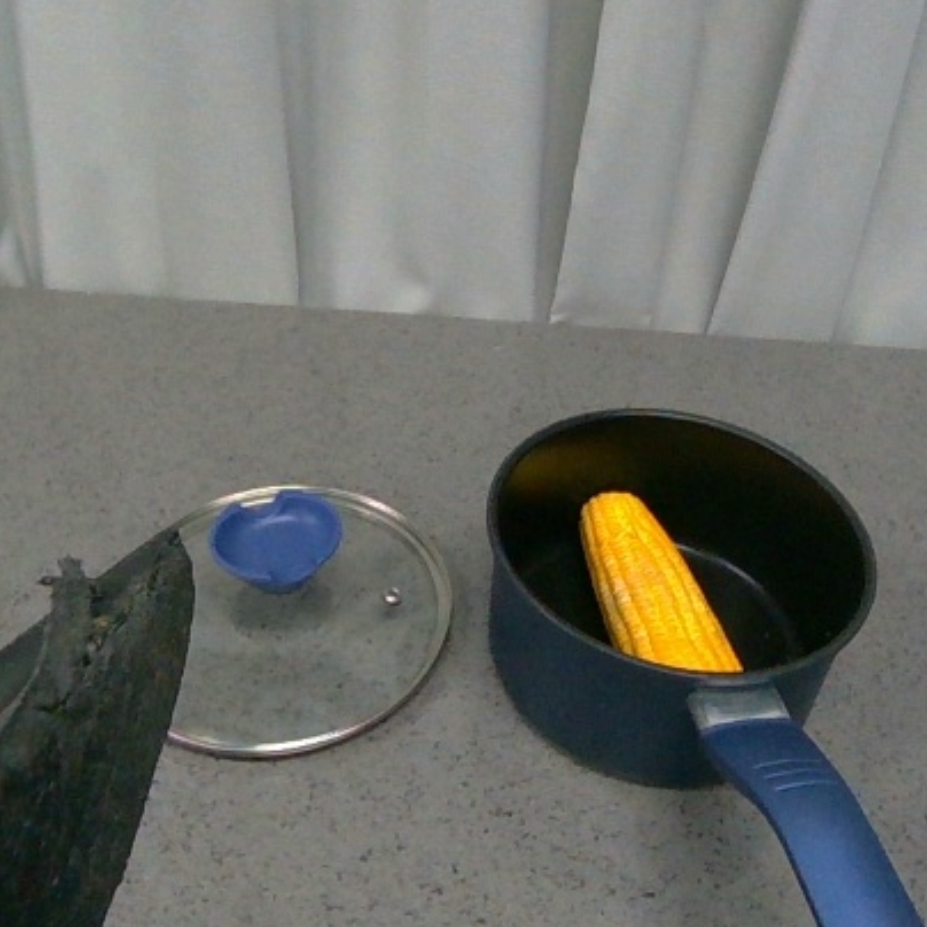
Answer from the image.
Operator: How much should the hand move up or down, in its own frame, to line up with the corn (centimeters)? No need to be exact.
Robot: down by 21
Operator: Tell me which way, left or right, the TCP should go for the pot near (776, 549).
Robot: right
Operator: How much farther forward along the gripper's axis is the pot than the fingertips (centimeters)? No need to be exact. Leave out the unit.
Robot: 28
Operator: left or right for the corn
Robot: right
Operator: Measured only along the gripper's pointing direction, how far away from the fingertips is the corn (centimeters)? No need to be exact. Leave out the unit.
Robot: 21
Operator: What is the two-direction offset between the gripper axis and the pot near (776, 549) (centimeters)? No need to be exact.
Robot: right by 14; down by 23
